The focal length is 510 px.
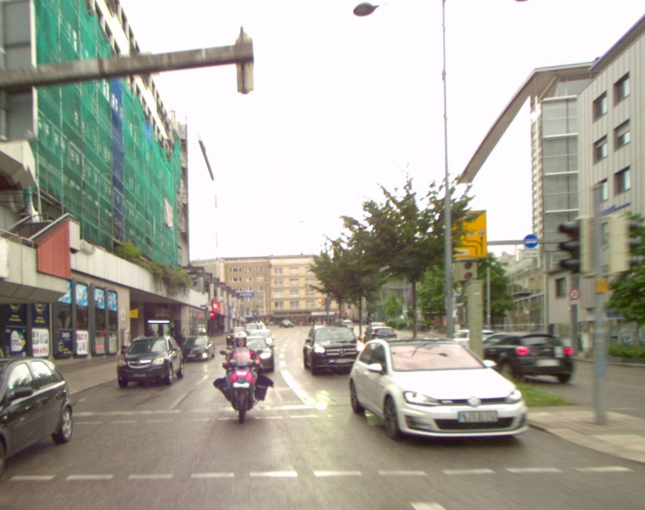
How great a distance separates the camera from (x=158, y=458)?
260 inches

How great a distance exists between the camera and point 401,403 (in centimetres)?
721

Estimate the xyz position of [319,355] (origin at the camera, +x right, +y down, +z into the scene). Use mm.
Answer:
(-224, 3591, 18297)

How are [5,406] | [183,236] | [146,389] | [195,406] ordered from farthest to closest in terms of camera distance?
[183,236], [146,389], [195,406], [5,406]

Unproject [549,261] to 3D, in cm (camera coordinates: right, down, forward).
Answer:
(2056, 113, 5400)

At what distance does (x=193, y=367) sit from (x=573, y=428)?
19567mm

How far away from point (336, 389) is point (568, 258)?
24.7ft

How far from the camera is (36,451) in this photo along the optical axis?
19.8 feet

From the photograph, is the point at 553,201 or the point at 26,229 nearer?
the point at 26,229

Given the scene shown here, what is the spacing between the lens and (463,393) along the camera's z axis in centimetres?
723

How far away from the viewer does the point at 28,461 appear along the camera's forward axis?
20.7 ft

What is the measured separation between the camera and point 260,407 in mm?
11114

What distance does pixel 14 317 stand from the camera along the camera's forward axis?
57.9 feet

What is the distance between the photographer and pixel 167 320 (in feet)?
148

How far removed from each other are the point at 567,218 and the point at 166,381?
47381 mm

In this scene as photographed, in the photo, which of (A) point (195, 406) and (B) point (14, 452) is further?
(A) point (195, 406)

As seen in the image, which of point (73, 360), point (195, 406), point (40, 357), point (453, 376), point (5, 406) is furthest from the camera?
point (73, 360)

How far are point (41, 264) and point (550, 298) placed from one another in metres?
48.6

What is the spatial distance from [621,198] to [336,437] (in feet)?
126

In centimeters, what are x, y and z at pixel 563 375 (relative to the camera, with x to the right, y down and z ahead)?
(591, 316, 1408)

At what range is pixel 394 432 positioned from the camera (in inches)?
283

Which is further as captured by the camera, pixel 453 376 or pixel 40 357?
pixel 40 357

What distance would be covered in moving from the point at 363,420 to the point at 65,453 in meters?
5.36
